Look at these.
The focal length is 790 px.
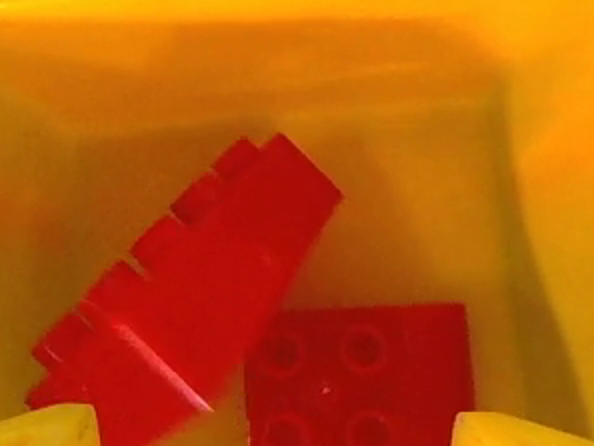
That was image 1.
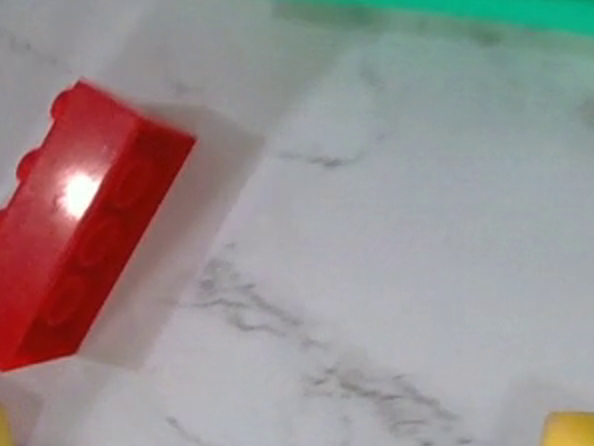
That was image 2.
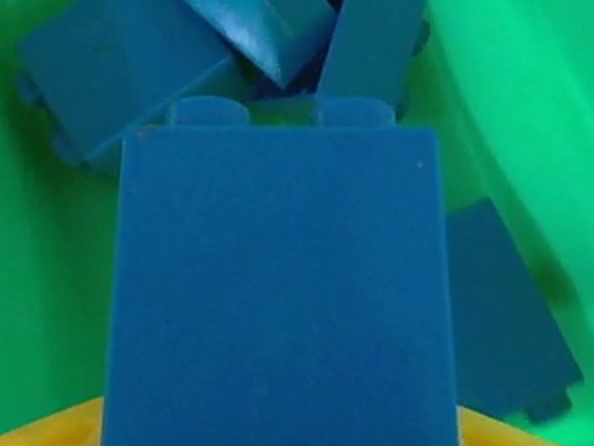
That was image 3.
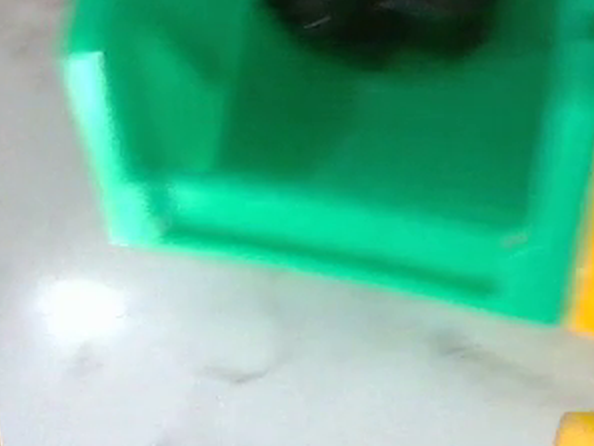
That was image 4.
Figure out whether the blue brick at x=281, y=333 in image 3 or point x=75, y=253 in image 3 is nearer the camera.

the blue brick at x=281, y=333 in image 3

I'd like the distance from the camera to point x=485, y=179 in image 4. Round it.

about 9 inches

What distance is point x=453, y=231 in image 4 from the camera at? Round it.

about 7 inches

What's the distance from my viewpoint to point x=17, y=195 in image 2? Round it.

about 7 inches

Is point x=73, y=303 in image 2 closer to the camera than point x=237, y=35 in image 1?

nope

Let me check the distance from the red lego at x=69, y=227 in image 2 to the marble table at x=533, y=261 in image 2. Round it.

about 4 inches

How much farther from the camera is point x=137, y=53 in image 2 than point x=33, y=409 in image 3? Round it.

2 inches

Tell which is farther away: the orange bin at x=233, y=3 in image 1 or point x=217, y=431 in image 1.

point x=217, y=431 in image 1

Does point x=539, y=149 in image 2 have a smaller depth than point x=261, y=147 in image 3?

nope

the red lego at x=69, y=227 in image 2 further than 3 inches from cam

yep

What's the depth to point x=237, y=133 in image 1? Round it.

about 7 inches

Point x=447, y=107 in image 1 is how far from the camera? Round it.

about 7 inches

